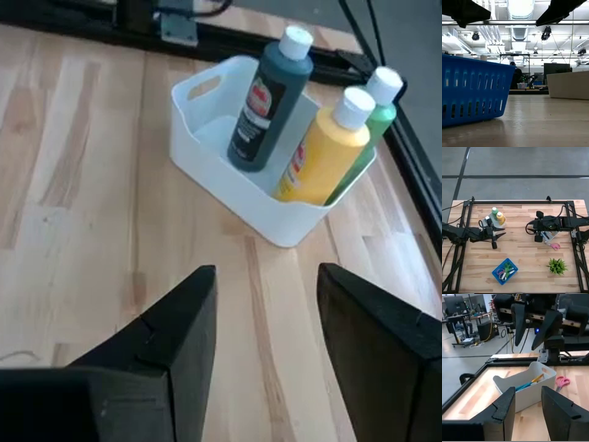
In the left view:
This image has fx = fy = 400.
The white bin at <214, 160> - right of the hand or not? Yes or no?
No

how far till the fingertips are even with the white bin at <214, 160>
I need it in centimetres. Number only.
29.0

